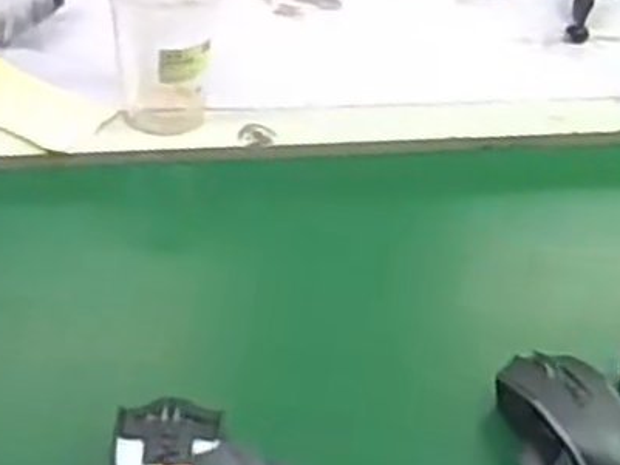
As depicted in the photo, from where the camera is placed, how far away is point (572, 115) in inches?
35.86

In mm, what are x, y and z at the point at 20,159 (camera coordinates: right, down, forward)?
(-208, -53, 799)

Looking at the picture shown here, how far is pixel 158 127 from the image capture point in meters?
0.848

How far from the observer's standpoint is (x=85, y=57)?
895mm

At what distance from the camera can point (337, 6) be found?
1019 mm

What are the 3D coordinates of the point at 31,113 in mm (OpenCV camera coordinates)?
(-209, -90, 829)

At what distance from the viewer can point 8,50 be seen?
896 mm

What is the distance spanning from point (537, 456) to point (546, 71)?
0.433 m

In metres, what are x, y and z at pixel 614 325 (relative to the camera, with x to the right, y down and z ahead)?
(0.203, 0.061, 0.745)

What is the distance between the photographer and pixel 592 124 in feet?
2.968

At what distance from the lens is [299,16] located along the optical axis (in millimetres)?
993

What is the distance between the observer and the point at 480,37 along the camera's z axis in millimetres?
1005

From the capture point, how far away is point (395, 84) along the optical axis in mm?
927
